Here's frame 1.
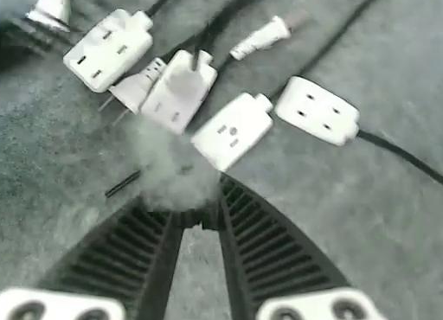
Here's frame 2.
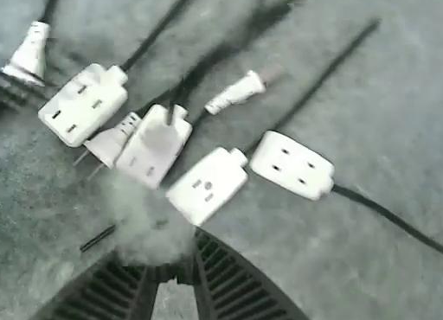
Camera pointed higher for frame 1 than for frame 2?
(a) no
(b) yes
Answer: (a) no
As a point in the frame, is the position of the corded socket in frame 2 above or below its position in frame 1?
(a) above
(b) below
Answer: (b) below
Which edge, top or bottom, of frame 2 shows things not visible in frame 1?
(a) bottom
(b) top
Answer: (b) top
